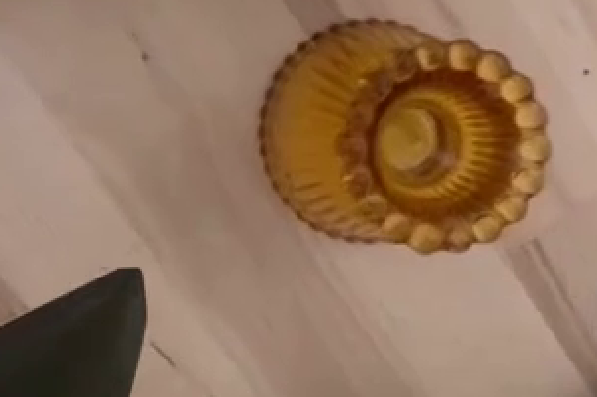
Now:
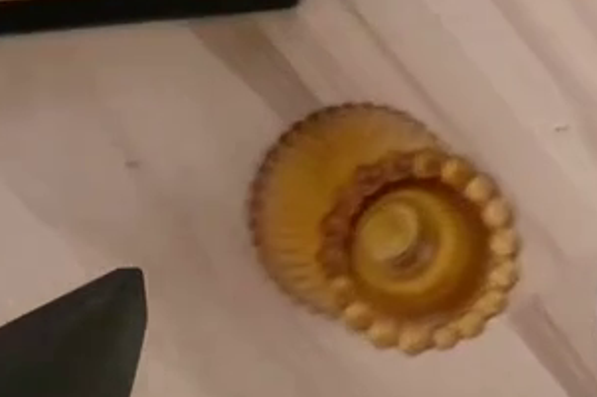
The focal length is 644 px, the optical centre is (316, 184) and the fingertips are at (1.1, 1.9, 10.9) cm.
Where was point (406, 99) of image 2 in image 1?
[432, 22]
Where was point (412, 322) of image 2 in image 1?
[428, 224]
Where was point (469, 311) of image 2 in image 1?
[487, 215]
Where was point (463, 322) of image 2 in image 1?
[479, 226]
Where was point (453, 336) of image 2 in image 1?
[468, 238]
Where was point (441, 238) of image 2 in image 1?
[464, 145]
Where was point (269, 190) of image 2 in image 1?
[284, 98]
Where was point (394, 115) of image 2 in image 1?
[418, 35]
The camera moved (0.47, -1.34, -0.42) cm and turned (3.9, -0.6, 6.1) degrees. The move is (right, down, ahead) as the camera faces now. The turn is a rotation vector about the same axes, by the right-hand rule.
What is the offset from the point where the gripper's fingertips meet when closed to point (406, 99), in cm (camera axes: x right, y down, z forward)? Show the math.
Same point in image 1: (432, 22)
Lens distortion: small
Corrected for the turn = (432, 22) rotated by (-3.9, 0.6, -6.1) degrees = (422, 56)
Parallax in y = 56 − 99 = -43 px
Pixels from centre = 56 − 184 = -128 px
Depth = (focal length × move down − pixels from centre × move ahead) / parallax = (644 × (-1.34) − (-128) × (-0.42)) / (-43) = (-862.96 − 53.76) / (-43) = -916.72 / (-43) = 21.3 cm
Right of the camera = (x − centre x) × depth / focal length = (406 − 316) × 21.3 / 644 = 3.0 cm
Down from the camera = (y − centre y) × depth / focal length = (99 − 184) × 21.3 / 644 = -2.8 cm
Offset = (right, down, depth) − fingertips = (3.0, -2.8, 21.3) − (1.1, 1.9, 10.9) = (1.9, -4.7, 10.4) cm
If I closed now, would that point be between the fingertips? no
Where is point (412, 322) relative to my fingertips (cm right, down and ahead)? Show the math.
Same point in image 1: (428, 224)
Lens distortion: small
Corrected for the turn = (428, 224) rotated by (-3.9, 0.6, -6.1) degrees = (442, 256)
Parallax in y = 256 − 322 = -66 px
Pixels from centre = 256 − 184 = 72 px
Depth = (focal length × move down − pixels from centre × move ahead) / parallax = (644 × (-1.34) − 72 × (-0.42)) / (-66) = (-862.96 − (-30.24)) / (-66) = -832.72 / (-66) = 12.6 cm
Right of the camera = (x − centre x) × depth / focal length = (412 − 316) × 12.6 / 644 = 1.9 cm
Down from the camera = (y − centre y) × depth / focal length = (322 − 184) × 12.6 / 644 = 2.7 cm
Offset = (right, down, depth) − fingertips = (1.9, 2.7, 12.6) − (1.1, 1.9, 10.9) = (0.8, 0.8, 1.7) cm
If I closed now, would that point be between the fingertips? maybe
